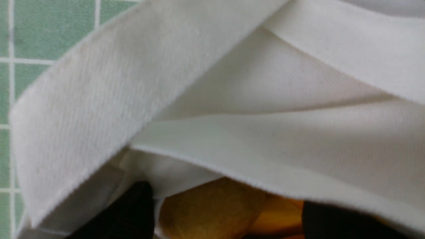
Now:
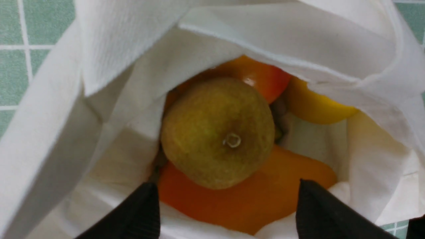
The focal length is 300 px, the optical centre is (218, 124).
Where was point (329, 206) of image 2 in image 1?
on the gripper
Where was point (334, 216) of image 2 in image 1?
on the gripper
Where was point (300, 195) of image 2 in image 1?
on the gripper
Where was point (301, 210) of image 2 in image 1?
on the gripper
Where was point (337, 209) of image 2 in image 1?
on the gripper
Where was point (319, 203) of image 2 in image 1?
on the gripper
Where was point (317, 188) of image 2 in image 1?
on the gripper
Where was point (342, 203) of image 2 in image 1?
on the gripper
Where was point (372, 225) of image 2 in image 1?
on the gripper
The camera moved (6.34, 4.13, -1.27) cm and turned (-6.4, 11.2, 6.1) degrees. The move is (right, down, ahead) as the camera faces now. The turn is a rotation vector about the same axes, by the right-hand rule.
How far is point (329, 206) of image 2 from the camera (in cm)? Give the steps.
Match in image 1: it moves with the camera, so can't triangulate
Depth ≈ 9.2 cm
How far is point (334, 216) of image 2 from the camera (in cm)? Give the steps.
Match in image 1: it moves with the camera, so can't triangulate
Depth ≈ 8.7 cm
